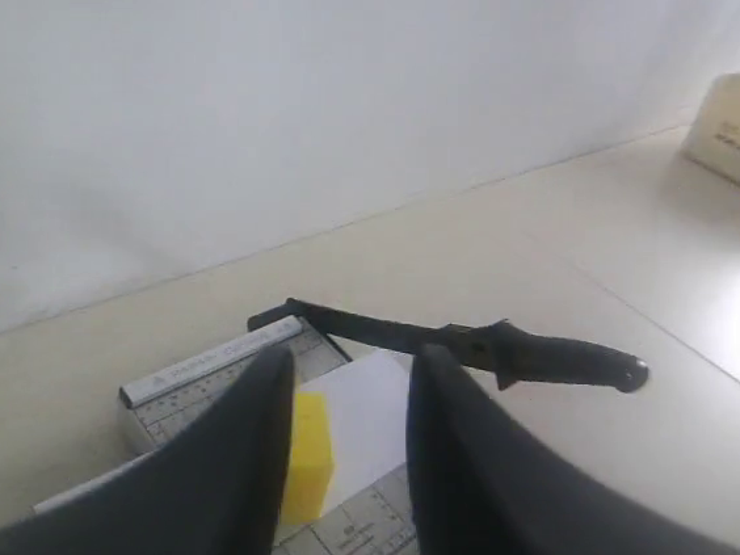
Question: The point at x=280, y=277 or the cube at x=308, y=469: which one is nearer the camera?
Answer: the cube at x=308, y=469

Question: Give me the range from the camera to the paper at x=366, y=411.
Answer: roughly 538 millimeters

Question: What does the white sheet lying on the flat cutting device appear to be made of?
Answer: Paper

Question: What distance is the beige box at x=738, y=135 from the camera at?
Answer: roughly 1121 millimeters

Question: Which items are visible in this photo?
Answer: Paper trimmer, white paper, yellow block, pale box, gripper fingers

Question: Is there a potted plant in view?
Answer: No, there is no potted plant in view.

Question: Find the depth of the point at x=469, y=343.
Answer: roughly 465 millimeters

